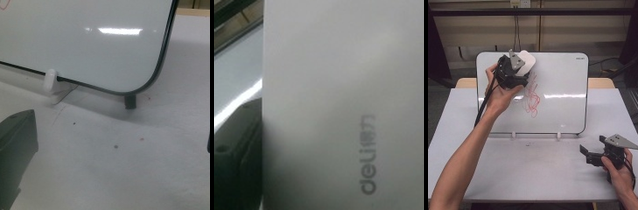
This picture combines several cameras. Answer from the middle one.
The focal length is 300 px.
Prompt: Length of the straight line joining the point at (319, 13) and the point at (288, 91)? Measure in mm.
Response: 26

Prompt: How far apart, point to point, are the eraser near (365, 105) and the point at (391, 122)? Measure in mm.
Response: 9

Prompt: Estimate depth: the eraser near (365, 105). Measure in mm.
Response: 88

